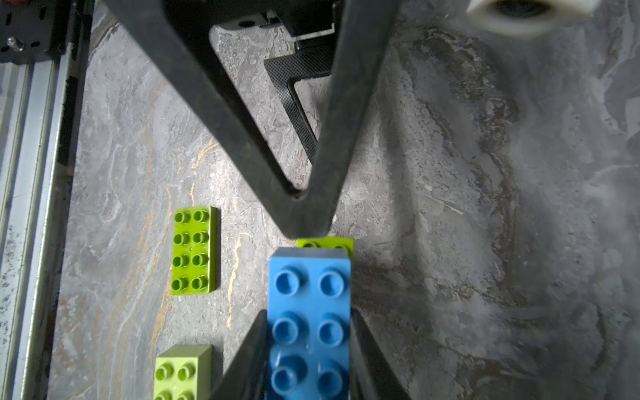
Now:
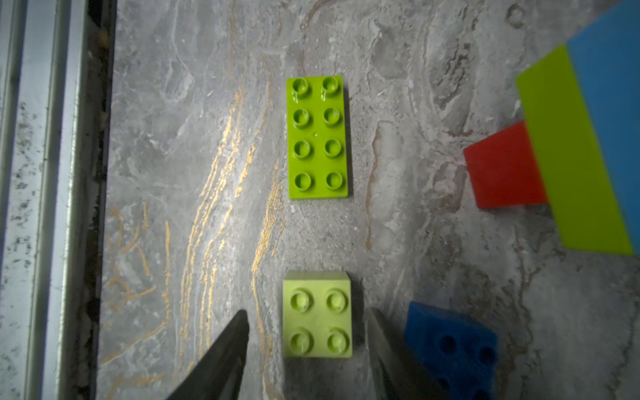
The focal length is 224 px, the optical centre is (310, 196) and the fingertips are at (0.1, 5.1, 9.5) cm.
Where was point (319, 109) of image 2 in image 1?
[192, 231]
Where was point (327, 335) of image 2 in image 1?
[177, 397]
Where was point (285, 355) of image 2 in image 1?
out of view
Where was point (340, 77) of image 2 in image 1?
[207, 208]
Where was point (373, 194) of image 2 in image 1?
[234, 287]
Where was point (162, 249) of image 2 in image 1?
[93, 329]
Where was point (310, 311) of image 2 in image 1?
[171, 380]
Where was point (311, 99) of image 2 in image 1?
[189, 224]
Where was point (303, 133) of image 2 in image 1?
[183, 248]
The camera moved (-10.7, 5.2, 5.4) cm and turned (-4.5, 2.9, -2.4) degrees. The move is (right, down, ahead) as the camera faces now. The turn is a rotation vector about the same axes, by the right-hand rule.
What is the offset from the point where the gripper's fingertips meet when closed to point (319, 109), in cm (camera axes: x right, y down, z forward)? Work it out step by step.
Same point in image 1: (192, 231)
Lens distortion: small
With the camera's turn undone = (192, 231) rotated by (4.5, -2.9, 2.4) degrees = (177, 209)
Parallax in x = 177 - 319 = -142 px
Pixels from centre = 177 - 310 = -133 px
Depth = (focal length · move right - pixels from centre · move ahead) / parallax = (224 · (-10.7) - (-133) · 5.4) / (-142) = (-2396.8 - (-718.2)) / (-142) = -1678.6 / (-142) = 11.8 cm
Right of the camera ≈ 0.5 cm
Down from the camera ≈ -4.3 cm
Offset = (right, down, depth) - fingertips = (0.5, -4.3, 11.8) - (0.1, 5.1, 9.5) = (0.4, -9.4, 2.3) cm
Between the fingers? no
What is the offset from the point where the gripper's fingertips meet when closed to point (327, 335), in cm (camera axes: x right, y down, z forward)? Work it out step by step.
Same point in image 1: (177, 397)
Lens distortion: small
With the camera's turn undone = (177, 397) rotated by (4.5, -2.9, 2.4) degrees = (163, 367)
Parallax in x = 163 - 327 = -164 px
Pixels from centre = 163 - 310 = -147 px
Depth = (focal length · move right - pixels from centre · move ahead) / parallax = (224 · (-10.7) - (-147) · 5.4) / (-164) = (-2396.8 - (-793.8)) / (-164) = -1603 / (-164) = 9.8 cm
Right of the camera ≈ 0.7 cm
Down from the camera ≈ 5.7 cm
Offset = (right, down, depth) - fingertips = (0.7, 5.7, 9.8) - (0.1, 5.1, 9.5) = (0.6, 0.6, 0.3) cm
Between the fingers? yes
